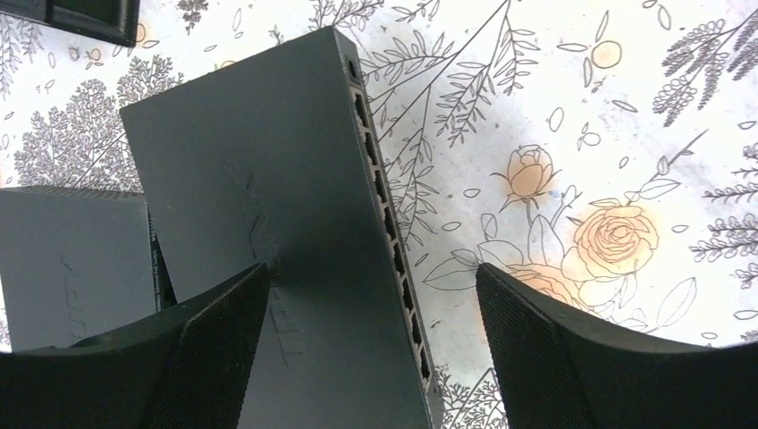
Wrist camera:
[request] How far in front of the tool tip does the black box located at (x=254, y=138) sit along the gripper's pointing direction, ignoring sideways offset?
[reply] About 1.3in, forward only.
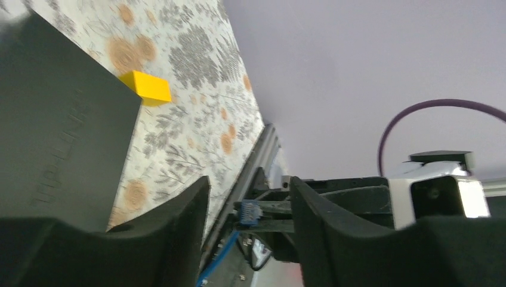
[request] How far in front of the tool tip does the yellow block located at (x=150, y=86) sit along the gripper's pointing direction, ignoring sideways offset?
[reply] About 5.2in, forward only.
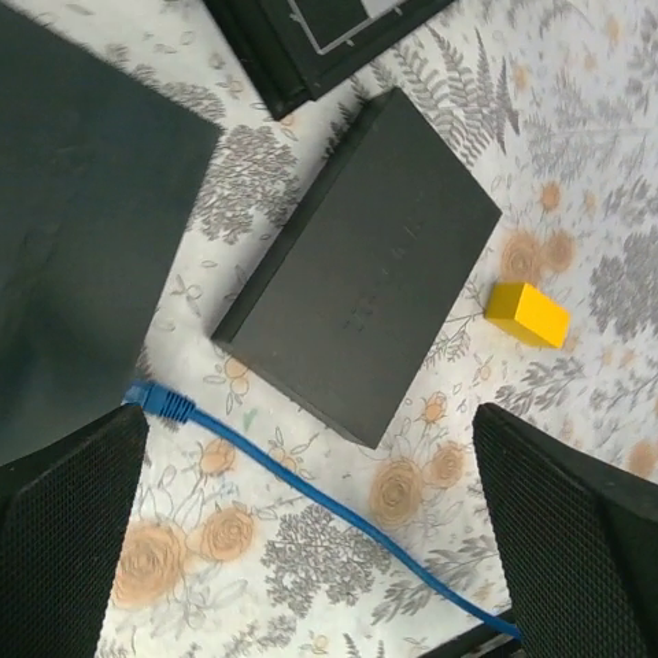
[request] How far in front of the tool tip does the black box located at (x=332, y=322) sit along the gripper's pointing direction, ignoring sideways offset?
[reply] About 4.2in, forward only.
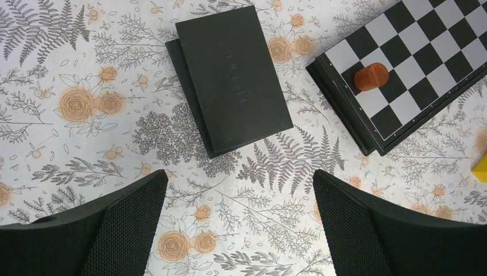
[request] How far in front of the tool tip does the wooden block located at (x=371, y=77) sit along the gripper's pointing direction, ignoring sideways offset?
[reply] About 6.6in, forward only.
